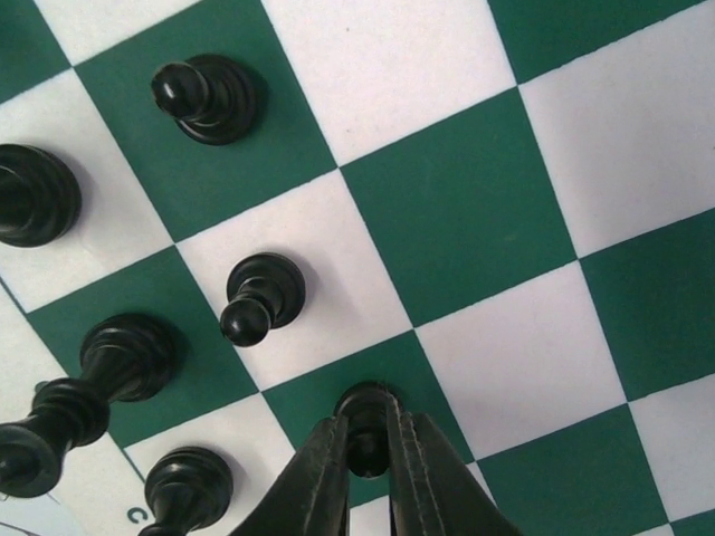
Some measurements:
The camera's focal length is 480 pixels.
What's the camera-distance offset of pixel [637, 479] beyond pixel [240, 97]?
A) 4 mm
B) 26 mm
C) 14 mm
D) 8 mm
B) 26 mm

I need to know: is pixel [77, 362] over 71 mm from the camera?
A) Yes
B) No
A) Yes

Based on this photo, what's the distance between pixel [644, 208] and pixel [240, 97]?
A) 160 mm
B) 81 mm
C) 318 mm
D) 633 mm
B) 81 mm

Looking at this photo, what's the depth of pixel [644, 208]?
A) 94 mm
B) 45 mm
A) 94 mm

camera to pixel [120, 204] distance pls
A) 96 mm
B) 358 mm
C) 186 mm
A) 96 mm

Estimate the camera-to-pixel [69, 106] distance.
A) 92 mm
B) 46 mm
A) 92 mm

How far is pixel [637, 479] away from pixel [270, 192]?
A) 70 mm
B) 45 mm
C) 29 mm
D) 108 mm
D) 108 mm

